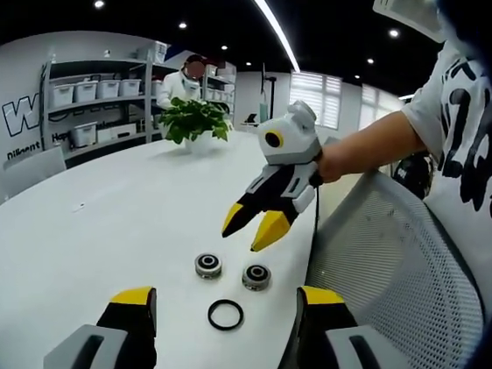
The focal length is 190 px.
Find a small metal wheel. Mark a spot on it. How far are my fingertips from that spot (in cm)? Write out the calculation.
Where the fingertips would meet: pixel (238, 291), depth: about 11.6 cm
Small metal wheel: pixel (256, 276), depth: about 24.8 cm
Ahead = object depth - fingertip depth = 24.8 - 11.6 = 13.2 cm
Right of the fingertips: about 3.0 cm
Down from the fingertips: about 4.4 cm
Distance = sqrt(ahead^2 + right^2 + down^2) = sqrt(13.2^2 + 3.0^2 + 4.4^2) = 14.2 cm
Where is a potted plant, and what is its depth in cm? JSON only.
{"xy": [192, 122], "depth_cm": 81.5}
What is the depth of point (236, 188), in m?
0.561
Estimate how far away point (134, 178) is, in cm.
60.7
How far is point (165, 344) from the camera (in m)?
0.162
